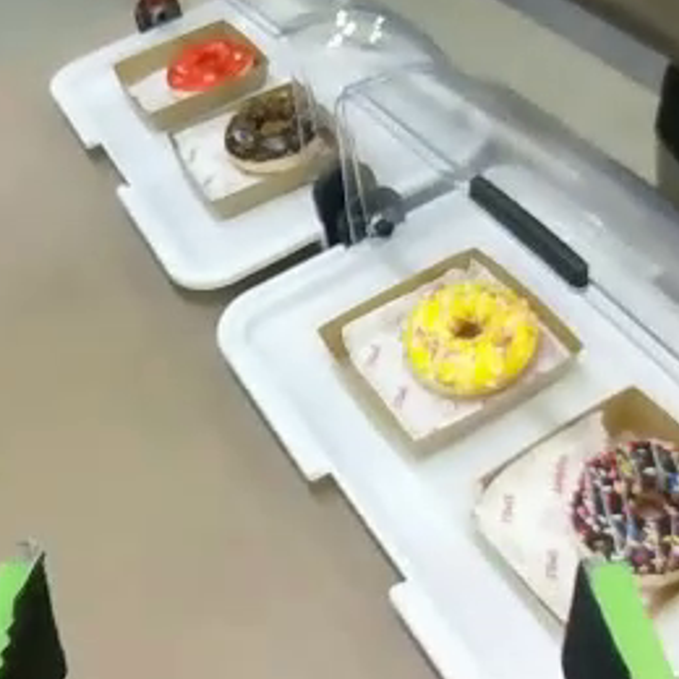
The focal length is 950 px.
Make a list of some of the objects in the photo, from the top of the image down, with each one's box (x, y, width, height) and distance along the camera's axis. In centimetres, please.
1. white tray: [52, 3, 429, 287]; 80.9 cm
2. cardboard donut box: [115, 21, 154, 112]; 102.8 cm
3. red donut: [167, 39, 89, 55]; 97.0 cm
4. cardboard donut box: [170, 84, 167, 135]; 82.8 cm
5. brown chocolate donut: [225, 91, 94, 81]; 87.4 cm
6. cardboard donut box: [319, 248, 263, 209]; 69.3 cm
7. yellow donut: [402, 279, 139, 118]; 67.1 cm

